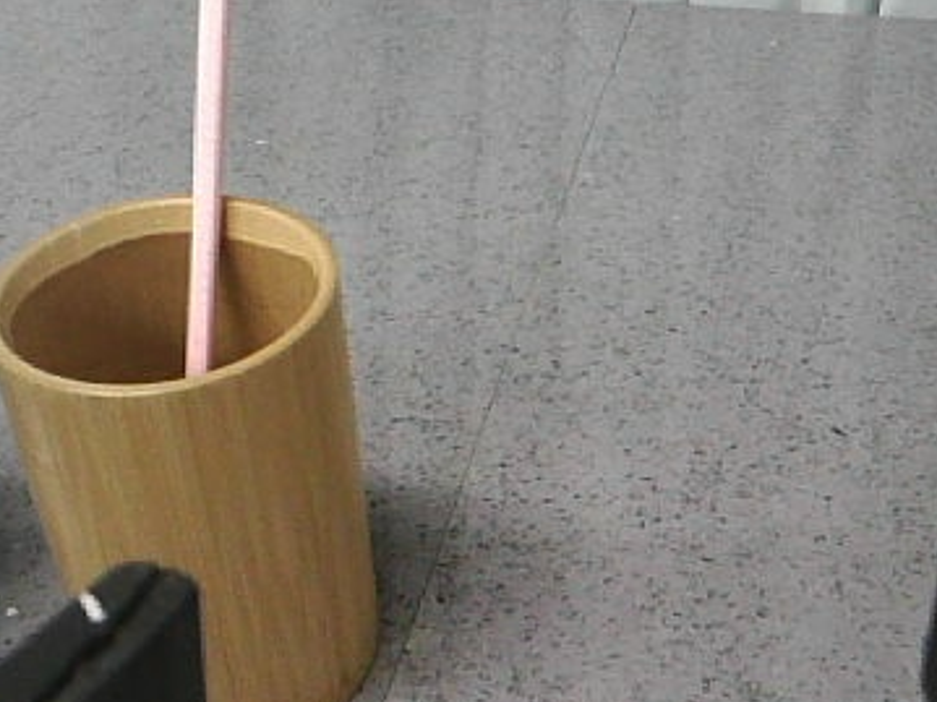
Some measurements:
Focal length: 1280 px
The forward offset of the bamboo holder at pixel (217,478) from the gripper's fingertips along the gripper's axis is 16 cm.
Measured against the claw, the bamboo holder lies left.
